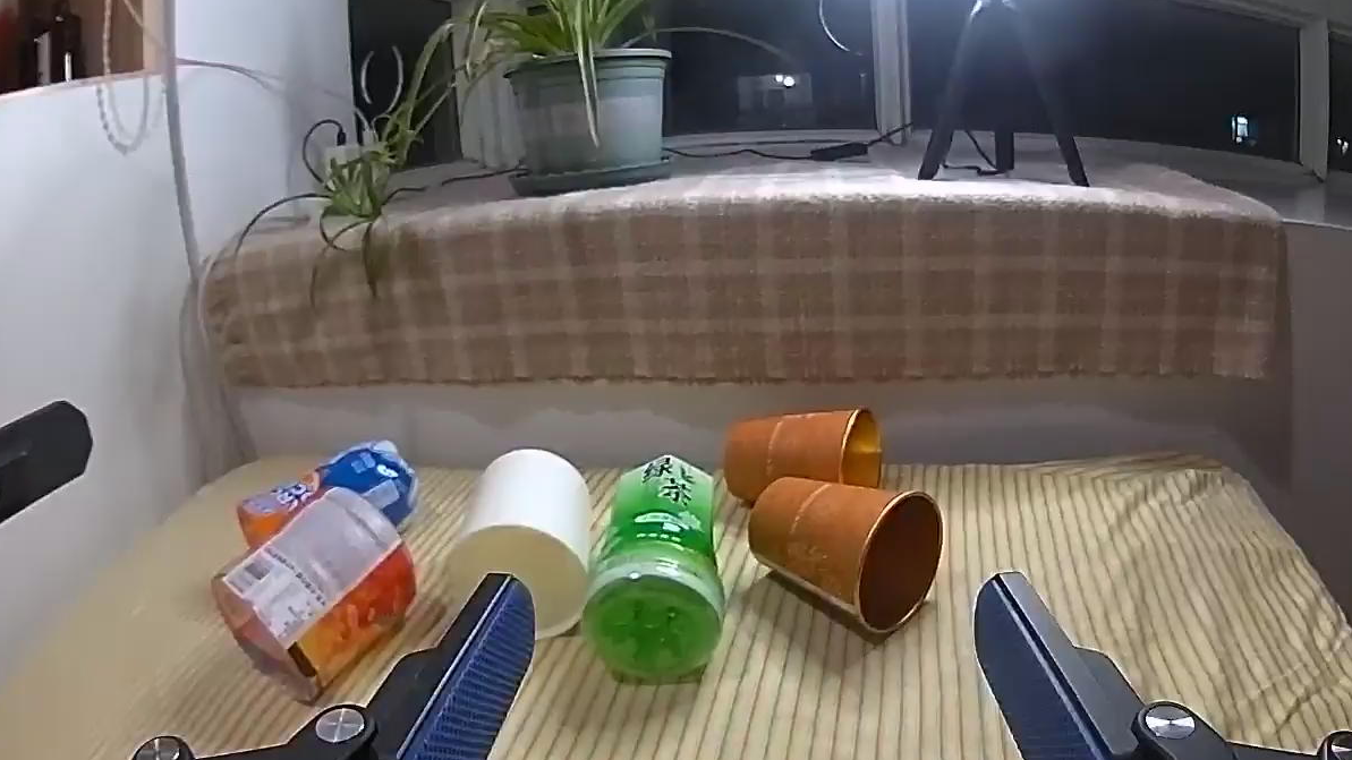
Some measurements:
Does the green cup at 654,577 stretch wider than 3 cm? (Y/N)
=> Y
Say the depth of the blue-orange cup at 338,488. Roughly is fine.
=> 33 cm
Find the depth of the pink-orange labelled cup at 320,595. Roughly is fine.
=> 28 cm
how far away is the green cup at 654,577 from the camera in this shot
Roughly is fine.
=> 29 cm
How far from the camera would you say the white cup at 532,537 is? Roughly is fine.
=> 31 cm
